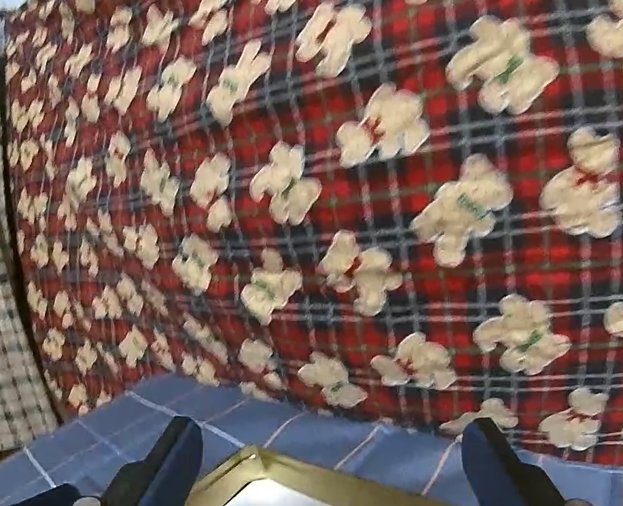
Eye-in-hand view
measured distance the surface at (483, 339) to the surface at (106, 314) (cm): 64.9
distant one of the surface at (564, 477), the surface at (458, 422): surface at (458, 422)
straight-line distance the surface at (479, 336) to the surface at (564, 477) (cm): 15.3
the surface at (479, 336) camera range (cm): 31.5
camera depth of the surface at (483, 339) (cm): 31.5
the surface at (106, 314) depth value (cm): 70.1
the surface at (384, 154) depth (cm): 31.5
